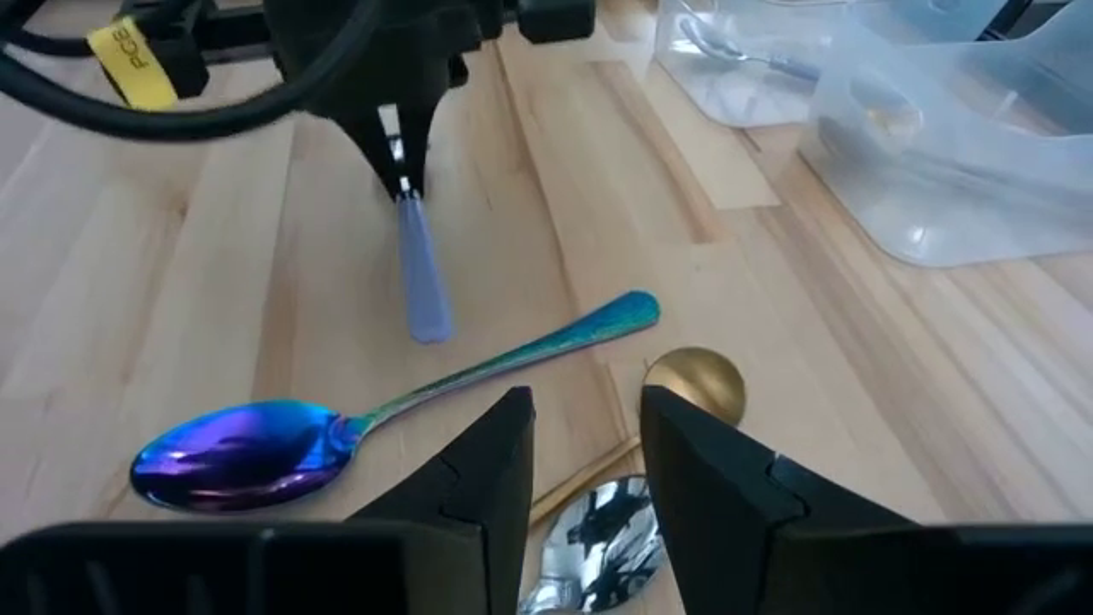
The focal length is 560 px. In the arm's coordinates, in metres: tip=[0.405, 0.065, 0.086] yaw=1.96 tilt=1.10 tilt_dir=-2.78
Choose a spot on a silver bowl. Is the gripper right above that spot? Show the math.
Silver bowl: at (598, 533)
Spot straight below the gripper: (561, 563)
Gap right in the image ~ 0.012 m
Gap up in the image ~ 0.008 m
Image right, in the arm's axes = (cos(yaw), sin(yaw)) = (cos(1.96), sin(1.96)) = (-0.379, 0.925)
Image up, in the arm's axes = (-sin(yaw), cos(yaw)) = (-0.925, -0.379)
Move = gap right * image right + gap up * image up = 0.012 * (-0.379, 0.925) + 0.008 * (-0.925, -0.379) = (-0.012, 0.008) m
Goal = tip + move = (0.405, 0.065) + (-0.012, 0.008) = (0.393, 0.073) m
Length of the move = sqrt((-0.012)**2 + 0.008**2) = 0.014 m
Lined up (within 0.02 m)? 0.014 < 0.02, so yes
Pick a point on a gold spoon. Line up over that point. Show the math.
Gold spoon: at (695, 380)
Spot straight below the gripper: (561, 563)
Gap right in the image ~ 0.052 m
Gap up in the image ~ 0.064 m
Image right, in the arm's axes = (cos(yaw), sin(yaw)) = (cos(1.96), sin(1.96)) = (-0.379, 0.925)
Image up, in the arm's axes = (-sin(yaw), cos(yaw)) = (-0.925, -0.379)
Move = gap right * image right + gap up * image up = 0.052 * (-0.379, 0.925) + 0.064 * (-0.925, -0.379) = (-0.079, 0.024) m
Goal = tip + move = (0.405, 0.065) + (-0.079, 0.024) = (0.326, 0.089) m
Length of the move = sqrt((-0.079)**2 + 0.024**2) = 0.083 m
Lined up to begin with (within 0.02 m)? 0.083 >= 0.02, so no
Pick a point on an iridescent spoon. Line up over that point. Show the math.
Iridescent spoon: at (342, 436)
Spot straight below the gripper: (561, 563)
Gap right in the image ~ -0.079 m
Gap up in the image ~ 0.040 m
Image right, in the arm's axes = (cos(yaw), sin(yaw)) = (cos(1.96), sin(1.96)) = (-0.379, 0.925)
Image up, in the arm's axes = (-sin(yaw), cos(yaw)) = (-0.925, -0.379)
Move = gap right * image right + gap up * image up = -0.079 * (-0.379, 0.925) + 0.040 * (-0.925, -0.379) = (-0.007, -0.088) m
Goal = tip + move = (0.405, 0.065) + (-0.007, -0.088) = (0.398, -0.023) m
Length of the move = sqrt((-0.007)**2 + (-0.088)**2) = 0.088 m
Lined up to begin with (within 0.02 m)? 0.088 >= 0.02, so no
